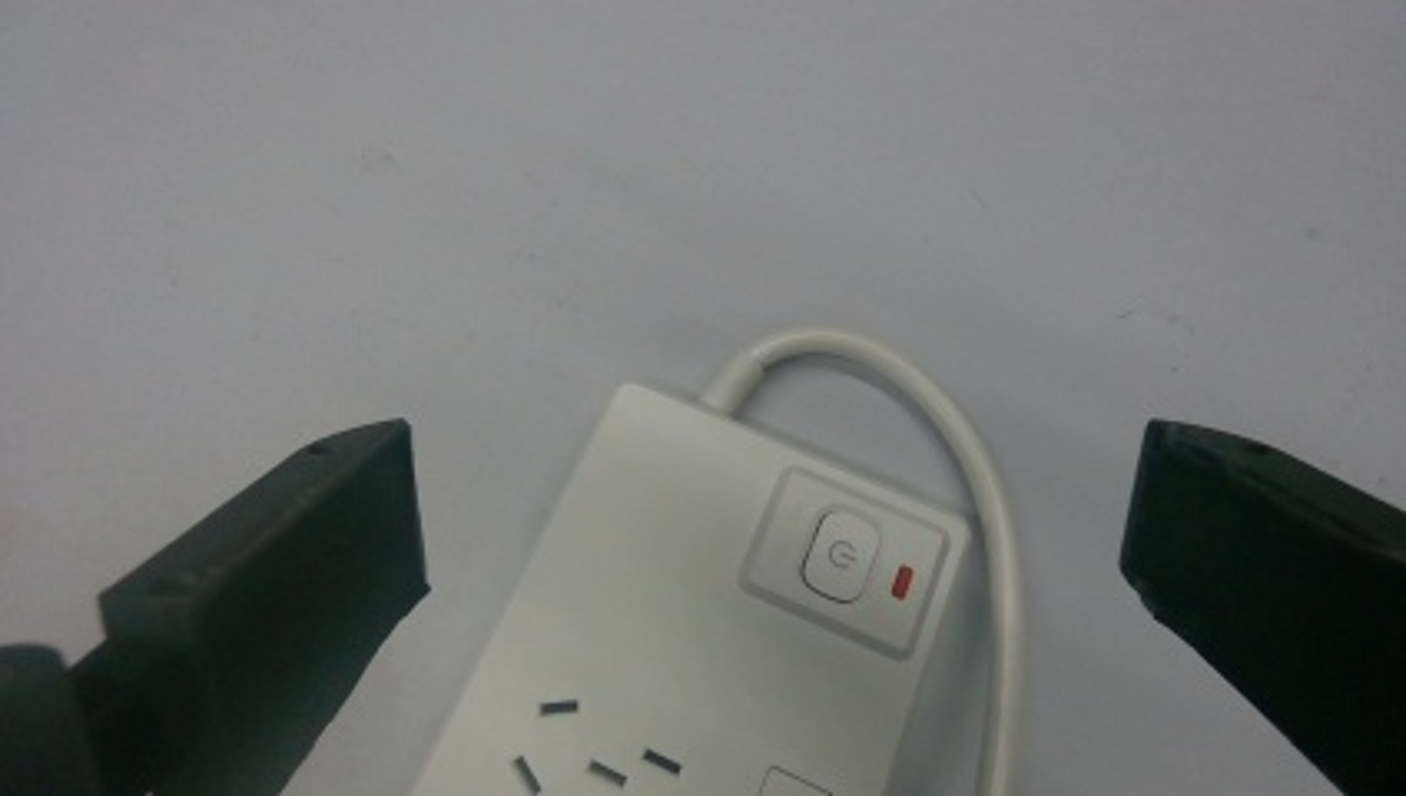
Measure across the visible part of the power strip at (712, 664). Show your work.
Actual size ≈ 8.3 cm
Edges: (521, 584), (897, 742)
Size in the image = sqrt((897 - 521)^2 + (742 - 584)^2) = 408 px
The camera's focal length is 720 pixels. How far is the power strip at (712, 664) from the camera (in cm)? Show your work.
Depth = focal length * actual size / size in the image = 720 * 8.3 / 408 = 14.6 cm
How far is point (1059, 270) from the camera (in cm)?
20.0
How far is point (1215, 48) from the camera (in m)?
0.222
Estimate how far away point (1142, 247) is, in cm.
20.2
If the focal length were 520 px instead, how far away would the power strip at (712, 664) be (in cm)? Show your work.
Depth = focal length * actual size / size in the image = 520 * 8.3 / 408 = 10.6 cm
